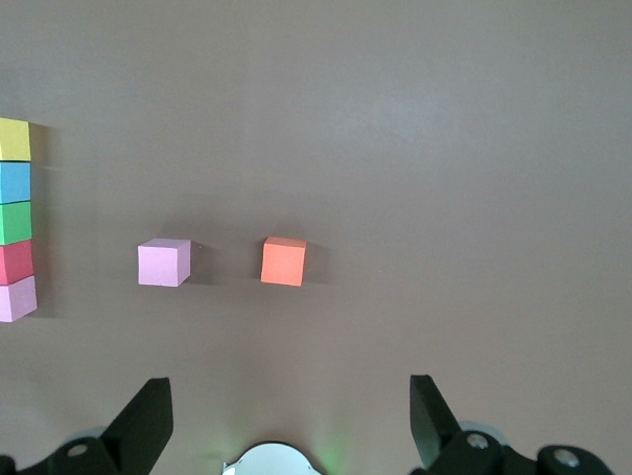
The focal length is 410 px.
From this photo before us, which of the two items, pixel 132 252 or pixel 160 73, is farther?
pixel 132 252

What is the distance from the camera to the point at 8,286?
2.041ft

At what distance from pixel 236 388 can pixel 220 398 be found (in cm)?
3.4

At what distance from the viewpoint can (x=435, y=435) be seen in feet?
0.380

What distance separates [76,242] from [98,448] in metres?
0.658

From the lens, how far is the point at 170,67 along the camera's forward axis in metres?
0.612

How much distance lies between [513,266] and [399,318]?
0.678 ft

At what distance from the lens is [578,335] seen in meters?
0.685

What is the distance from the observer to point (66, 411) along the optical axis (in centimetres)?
72.6

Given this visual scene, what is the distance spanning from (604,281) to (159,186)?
74.9 centimetres

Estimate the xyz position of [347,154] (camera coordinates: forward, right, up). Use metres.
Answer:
(0.633, 0.049, 0.130)

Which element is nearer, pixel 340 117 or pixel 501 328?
pixel 340 117

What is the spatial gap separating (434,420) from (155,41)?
0.661 meters

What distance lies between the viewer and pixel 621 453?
72.7cm

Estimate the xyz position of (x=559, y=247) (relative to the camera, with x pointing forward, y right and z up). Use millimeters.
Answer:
(656, 399, -16)

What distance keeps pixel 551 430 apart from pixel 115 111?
0.920 metres

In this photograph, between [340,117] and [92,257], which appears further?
[92,257]

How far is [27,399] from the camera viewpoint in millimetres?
722

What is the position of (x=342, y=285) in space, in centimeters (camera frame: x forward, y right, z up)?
(67.5, 4.4, -7.9)

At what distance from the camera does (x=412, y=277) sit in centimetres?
67.0

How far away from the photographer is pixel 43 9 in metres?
0.599
